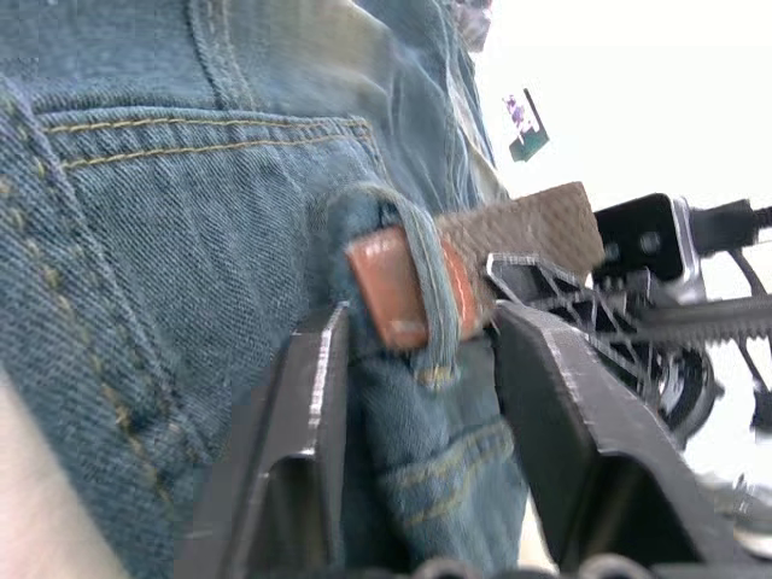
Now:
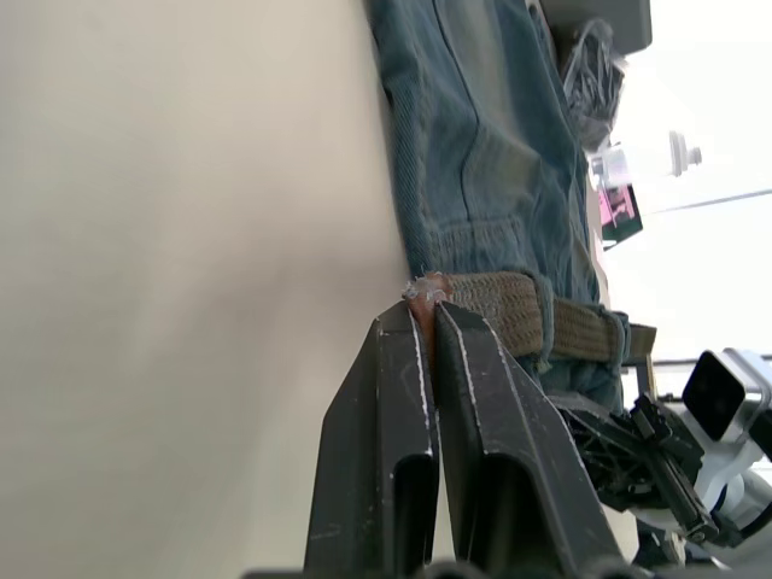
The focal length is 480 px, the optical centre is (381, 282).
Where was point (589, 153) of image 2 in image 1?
[474, 55]
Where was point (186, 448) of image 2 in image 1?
out of view
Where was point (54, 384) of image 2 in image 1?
out of view
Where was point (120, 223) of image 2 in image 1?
out of view
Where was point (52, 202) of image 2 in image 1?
out of view
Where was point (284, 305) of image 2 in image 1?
out of view
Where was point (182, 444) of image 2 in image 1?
out of view
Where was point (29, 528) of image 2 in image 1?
out of view
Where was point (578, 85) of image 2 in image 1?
out of view
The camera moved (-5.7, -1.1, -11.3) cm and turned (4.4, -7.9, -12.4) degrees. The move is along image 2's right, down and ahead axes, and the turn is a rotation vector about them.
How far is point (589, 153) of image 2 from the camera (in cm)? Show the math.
In image 1: (474, 55)
Lens distortion: small
With the camera's turn undone = (474, 55) rotated by (-4.4, 7.9, 12.4) degrees = (584, 122)
Disparity in y = 122 - 153 = -31 px
Pixels from centre = 122 - 282 = -160 px
Depth = (focal length * move down - pixels from centre * move ahead) / disparity = (480 * (-1.1) - (-160) * (-11.3)) / (-31) = (-528 - 1808) / (-31) = -2336 / (-31) = 75.4 cm
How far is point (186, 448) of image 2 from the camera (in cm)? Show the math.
In image 1: out of view, so can't triangulate
Estimated depth ≈ 8.9 cm
